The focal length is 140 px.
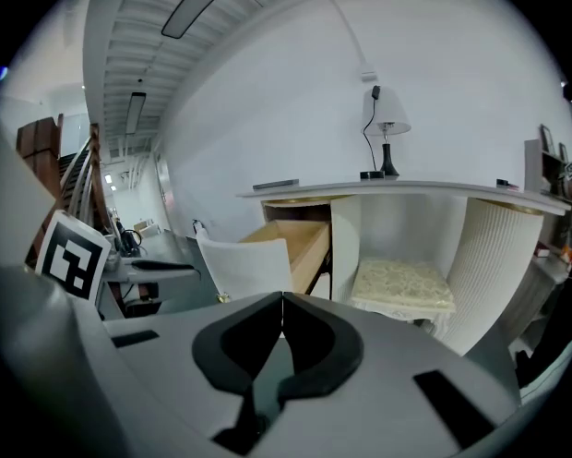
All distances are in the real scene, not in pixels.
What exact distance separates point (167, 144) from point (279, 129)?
8.085 feet

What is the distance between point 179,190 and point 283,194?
249.0cm

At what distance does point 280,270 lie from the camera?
0.673ft

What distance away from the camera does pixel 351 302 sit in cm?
43.1

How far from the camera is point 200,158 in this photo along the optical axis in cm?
138.4

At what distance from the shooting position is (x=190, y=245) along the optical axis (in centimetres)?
218.7

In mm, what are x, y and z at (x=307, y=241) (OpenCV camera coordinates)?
(78, 45, 497)

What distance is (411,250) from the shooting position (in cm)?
65.0

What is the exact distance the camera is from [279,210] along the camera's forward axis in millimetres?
544

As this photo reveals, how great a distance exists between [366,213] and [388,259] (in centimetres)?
31.1

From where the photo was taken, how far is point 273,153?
918 mm

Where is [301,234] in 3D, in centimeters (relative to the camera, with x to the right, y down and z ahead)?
(5.5, 1.8, 50.1)

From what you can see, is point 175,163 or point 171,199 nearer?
point 175,163

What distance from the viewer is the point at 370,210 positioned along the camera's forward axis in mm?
707

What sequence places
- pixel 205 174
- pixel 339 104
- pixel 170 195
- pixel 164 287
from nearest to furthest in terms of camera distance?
pixel 164 287, pixel 339 104, pixel 205 174, pixel 170 195

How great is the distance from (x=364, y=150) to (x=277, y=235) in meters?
0.647

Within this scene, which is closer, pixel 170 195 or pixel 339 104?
pixel 339 104

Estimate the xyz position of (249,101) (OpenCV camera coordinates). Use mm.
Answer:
(-290, -1008, 844)

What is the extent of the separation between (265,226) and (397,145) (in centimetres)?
77.2

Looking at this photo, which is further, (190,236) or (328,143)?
(190,236)

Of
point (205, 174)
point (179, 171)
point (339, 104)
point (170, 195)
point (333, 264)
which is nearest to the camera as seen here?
point (333, 264)

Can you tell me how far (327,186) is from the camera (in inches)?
10.71

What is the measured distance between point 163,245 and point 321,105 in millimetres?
3477
